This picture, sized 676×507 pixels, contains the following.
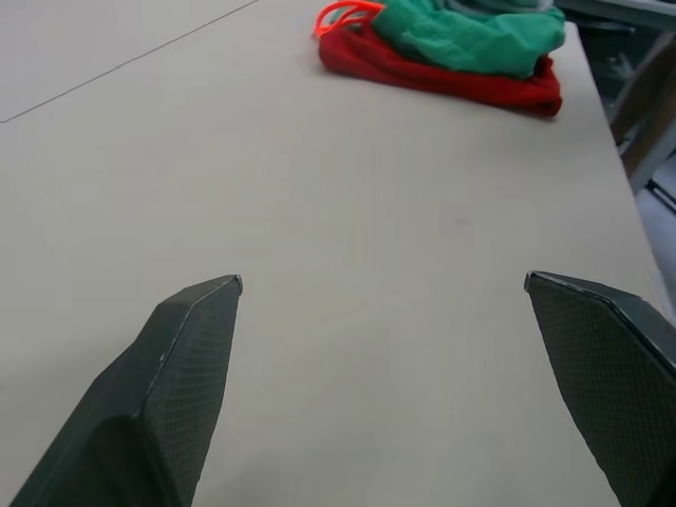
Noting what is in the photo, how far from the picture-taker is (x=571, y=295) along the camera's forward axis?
81mm

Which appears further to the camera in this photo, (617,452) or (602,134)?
(602,134)

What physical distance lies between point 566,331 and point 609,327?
14 millimetres

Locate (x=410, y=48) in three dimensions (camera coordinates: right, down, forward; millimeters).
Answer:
(70, -187, 379)

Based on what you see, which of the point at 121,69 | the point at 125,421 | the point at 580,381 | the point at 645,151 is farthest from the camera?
the point at 645,151

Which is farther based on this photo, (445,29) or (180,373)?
(445,29)

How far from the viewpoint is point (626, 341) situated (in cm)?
6.6

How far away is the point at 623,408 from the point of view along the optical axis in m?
0.066

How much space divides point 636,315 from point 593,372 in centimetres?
1.3

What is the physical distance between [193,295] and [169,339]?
1.6 centimetres

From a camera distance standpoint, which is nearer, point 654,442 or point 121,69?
point 654,442

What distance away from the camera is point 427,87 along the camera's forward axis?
378 mm

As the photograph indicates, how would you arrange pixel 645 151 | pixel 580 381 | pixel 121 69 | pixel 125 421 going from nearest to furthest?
pixel 125 421
pixel 580 381
pixel 121 69
pixel 645 151

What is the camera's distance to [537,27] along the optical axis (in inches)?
14.50

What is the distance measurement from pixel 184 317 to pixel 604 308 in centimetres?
7.2

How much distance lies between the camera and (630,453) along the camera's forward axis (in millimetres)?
65

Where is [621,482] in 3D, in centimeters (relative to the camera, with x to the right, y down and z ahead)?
(4.7, 3.8, 6.7)

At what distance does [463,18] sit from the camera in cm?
37.3

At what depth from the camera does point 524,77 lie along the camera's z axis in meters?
0.373

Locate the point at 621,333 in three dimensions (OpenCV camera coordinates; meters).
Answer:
(0.047, 0.013, 0.067)

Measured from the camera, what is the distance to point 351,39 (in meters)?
0.372
